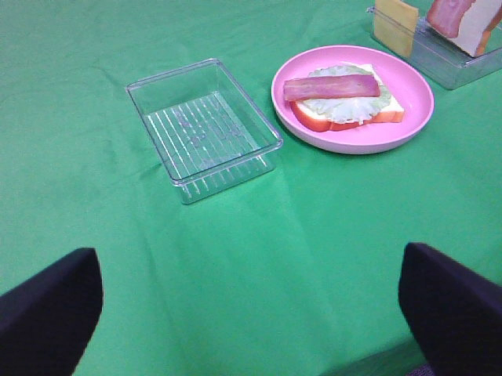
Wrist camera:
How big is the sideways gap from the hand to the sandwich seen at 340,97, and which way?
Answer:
126 mm right
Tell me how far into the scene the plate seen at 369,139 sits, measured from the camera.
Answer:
493 mm
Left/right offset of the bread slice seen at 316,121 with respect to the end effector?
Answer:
91 mm right
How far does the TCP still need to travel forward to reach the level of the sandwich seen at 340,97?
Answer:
408 mm
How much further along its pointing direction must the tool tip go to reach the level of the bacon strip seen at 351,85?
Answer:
421 mm
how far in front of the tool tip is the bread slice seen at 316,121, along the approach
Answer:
384 mm
